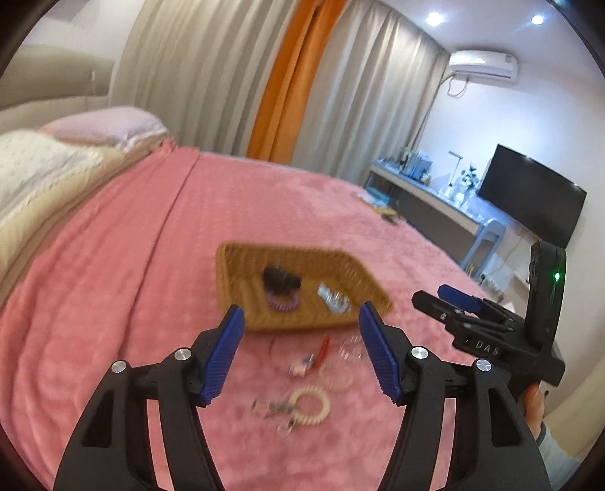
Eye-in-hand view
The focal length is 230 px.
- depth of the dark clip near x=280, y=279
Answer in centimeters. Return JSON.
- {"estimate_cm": 36.7}
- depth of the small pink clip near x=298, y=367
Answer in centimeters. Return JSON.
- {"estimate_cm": 28.5}
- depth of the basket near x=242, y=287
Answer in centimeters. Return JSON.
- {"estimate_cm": 39.4}
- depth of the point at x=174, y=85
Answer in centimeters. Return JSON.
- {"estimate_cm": 133.2}
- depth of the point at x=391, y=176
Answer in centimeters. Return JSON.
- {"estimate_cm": 200.7}
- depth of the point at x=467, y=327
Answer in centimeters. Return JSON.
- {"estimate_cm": 13.8}
